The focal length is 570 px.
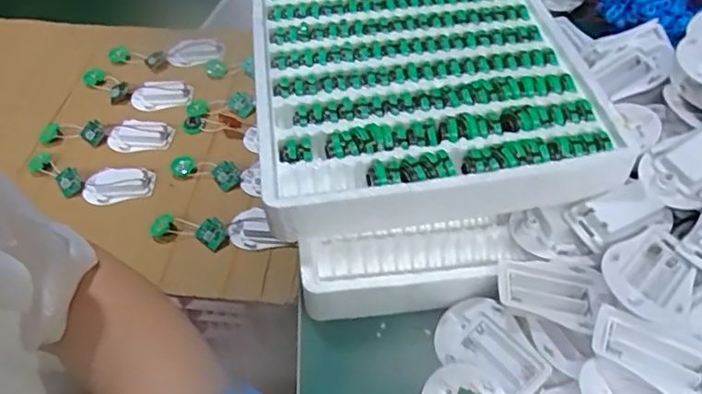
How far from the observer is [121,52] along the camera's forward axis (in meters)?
0.79

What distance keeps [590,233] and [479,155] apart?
0.09 meters

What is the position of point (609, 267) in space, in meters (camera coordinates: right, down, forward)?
(0.156, 0.042, 0.342)

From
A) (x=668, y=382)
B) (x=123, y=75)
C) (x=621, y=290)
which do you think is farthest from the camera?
(x=123, y=75)

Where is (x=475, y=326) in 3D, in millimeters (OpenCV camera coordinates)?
(83, 87, 380)

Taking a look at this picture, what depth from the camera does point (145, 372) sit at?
335 mm

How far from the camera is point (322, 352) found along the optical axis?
15.18 inches

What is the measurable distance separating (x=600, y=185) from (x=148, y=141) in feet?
1.70

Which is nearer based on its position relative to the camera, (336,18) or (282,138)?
(282,138)

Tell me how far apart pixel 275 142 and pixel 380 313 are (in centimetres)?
14.1

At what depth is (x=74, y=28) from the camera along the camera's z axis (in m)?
0.83

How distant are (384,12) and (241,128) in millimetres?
276

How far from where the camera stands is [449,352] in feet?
1.24

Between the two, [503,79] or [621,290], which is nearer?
[621,290]

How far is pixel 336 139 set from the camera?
39.8 centimetres

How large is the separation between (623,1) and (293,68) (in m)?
0.33

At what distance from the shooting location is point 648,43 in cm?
46.8

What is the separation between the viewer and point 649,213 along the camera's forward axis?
15.03 inches

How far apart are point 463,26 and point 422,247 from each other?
199 millimetres

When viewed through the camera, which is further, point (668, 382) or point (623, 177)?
point (623, 177)

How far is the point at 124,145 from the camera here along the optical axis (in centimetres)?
69.5

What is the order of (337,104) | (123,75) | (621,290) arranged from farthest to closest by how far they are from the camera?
(123,75) > (337,104) > (621,290)

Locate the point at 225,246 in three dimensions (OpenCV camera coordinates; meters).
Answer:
(-0.133, 0.052, 0.602)
